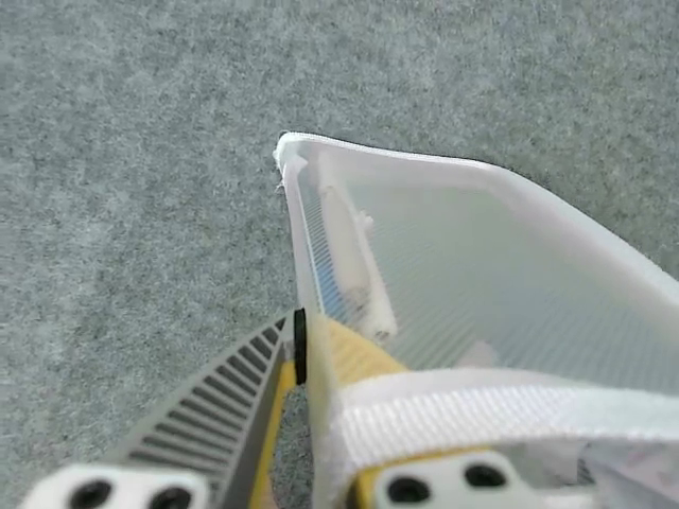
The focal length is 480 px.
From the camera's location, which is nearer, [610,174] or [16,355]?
[16,355]

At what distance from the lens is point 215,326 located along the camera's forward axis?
9.90 inches

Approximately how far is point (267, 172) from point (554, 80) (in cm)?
18.6

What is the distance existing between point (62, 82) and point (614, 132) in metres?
0.320

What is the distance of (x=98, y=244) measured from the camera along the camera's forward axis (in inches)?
9.37

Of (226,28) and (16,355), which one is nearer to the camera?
(16,355)

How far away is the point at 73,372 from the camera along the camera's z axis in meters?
0.233

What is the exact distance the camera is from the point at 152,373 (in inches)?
9.58

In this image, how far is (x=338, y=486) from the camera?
0.268ft

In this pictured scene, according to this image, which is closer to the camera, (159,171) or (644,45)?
(159,171)

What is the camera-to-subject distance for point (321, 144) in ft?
0.864

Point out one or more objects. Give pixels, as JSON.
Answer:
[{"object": "white pen", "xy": [355, 265]}, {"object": "pouch", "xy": [477, 276]}]

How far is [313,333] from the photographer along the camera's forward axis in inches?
5.01

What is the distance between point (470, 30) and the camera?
285 millimetres

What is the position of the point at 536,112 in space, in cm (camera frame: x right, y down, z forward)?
(12.7, -8.2, 29.5)

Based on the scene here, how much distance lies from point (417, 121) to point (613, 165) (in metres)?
0.135

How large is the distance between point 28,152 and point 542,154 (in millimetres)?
282

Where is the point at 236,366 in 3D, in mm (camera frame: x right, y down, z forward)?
(-20, 26, 105)
